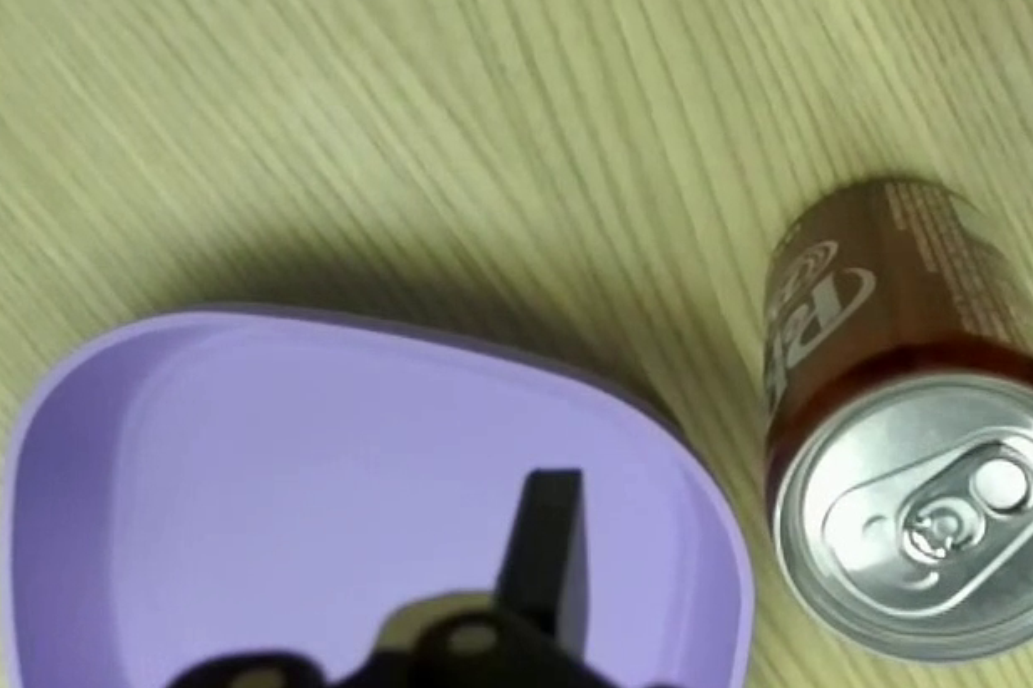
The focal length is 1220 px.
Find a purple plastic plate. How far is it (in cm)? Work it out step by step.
Position in the image: (268, 464)
Edges: (4, 589), (706, 473)
Size in the image = √((706 - 4)² + (589 - 473)²) = 712 px
Actual size ≈ 17.7 cm
Depth = focal length × actual size / size in the image = 1220 × 17.7 / 712 = 30.3 cm
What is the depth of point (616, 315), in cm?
29.5
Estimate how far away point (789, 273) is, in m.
0.25
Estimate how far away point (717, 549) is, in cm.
29.8
